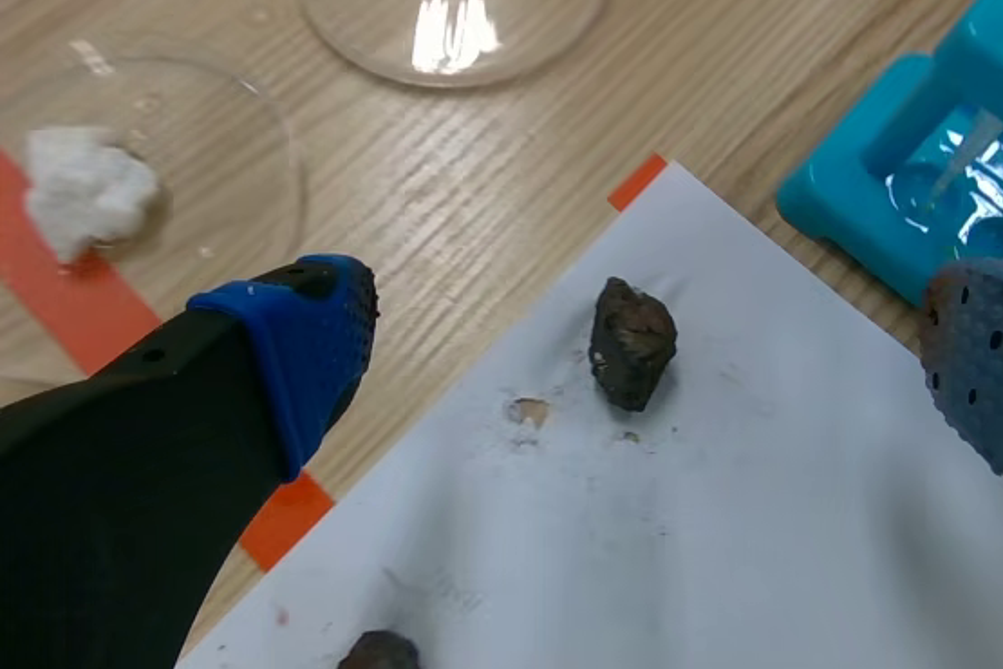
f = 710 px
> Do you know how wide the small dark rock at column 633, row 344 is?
0.018m
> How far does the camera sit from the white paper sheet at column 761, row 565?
0.154m
